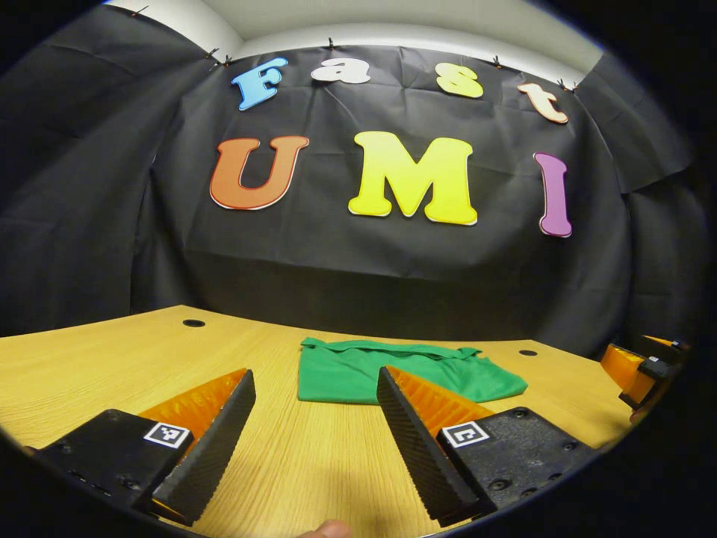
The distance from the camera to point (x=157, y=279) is 58.4 centimeters.
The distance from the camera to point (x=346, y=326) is 61.7 centimeters.
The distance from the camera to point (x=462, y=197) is 64.2 centimeters.
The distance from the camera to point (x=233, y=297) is 60.7 centimeters.
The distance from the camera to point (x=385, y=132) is 65.7 centimeters.
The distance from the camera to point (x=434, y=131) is 65.8 centimeters.
